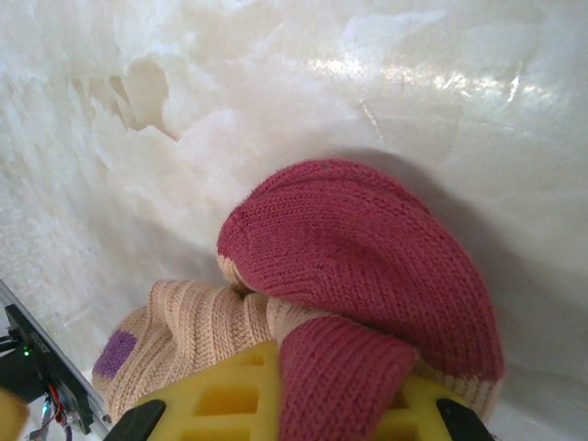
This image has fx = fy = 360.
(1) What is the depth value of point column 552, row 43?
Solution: 59 mm.
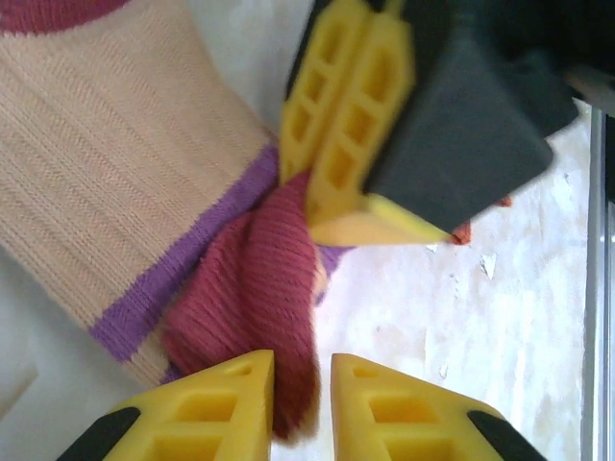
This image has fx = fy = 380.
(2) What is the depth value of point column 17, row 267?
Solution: 94 mm.
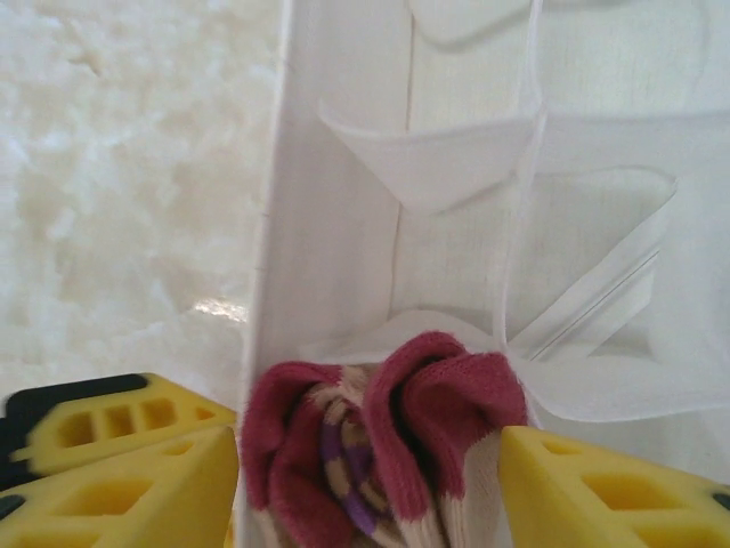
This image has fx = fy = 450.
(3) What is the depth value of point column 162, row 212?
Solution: 265 mm.
